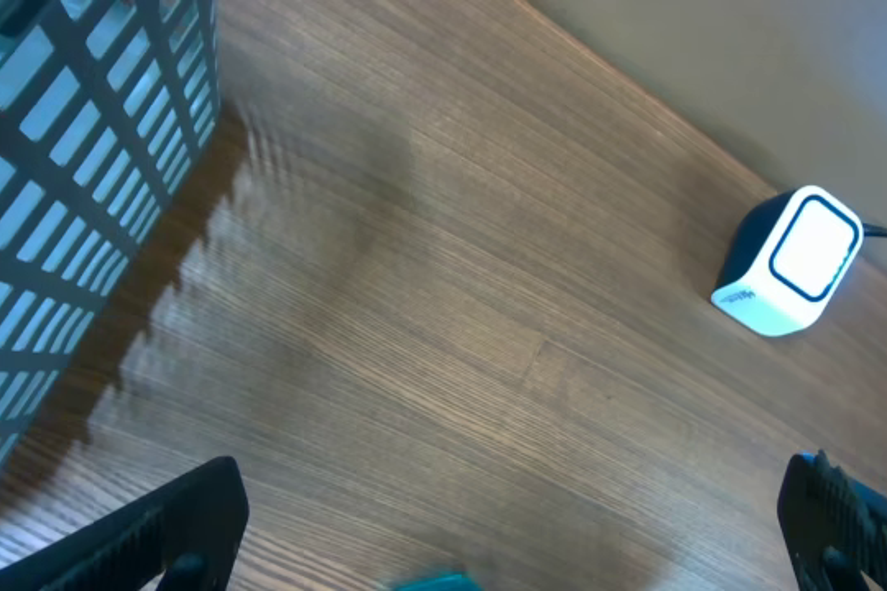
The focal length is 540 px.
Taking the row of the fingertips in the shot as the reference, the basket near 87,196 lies above it.
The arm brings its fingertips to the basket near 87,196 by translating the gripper 19.4 cm left, 0.8 cm up and 16.4 cm forward.
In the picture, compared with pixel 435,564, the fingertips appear higher.
